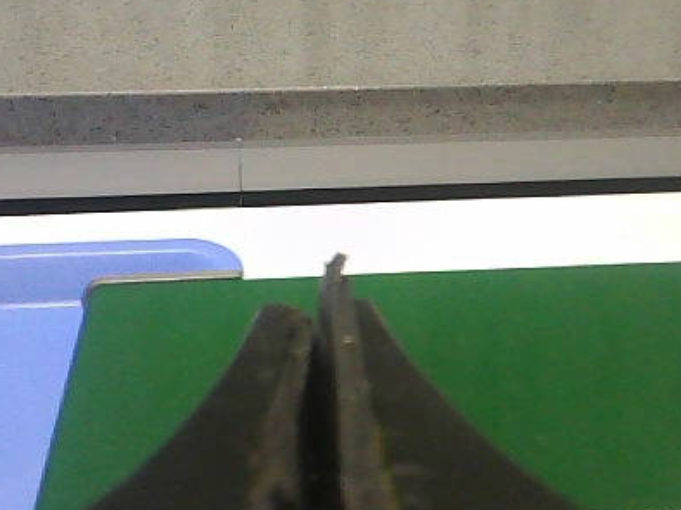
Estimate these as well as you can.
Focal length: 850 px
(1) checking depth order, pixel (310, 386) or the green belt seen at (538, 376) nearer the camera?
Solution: pixel (310, 386)
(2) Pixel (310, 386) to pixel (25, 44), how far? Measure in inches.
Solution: approx. 22.8in
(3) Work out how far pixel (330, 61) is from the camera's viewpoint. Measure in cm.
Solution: approx. 59.9cm
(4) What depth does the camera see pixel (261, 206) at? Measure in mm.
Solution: approx. 622mm
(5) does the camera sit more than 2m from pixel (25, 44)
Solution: nope
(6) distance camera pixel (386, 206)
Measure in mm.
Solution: approx. 620mm
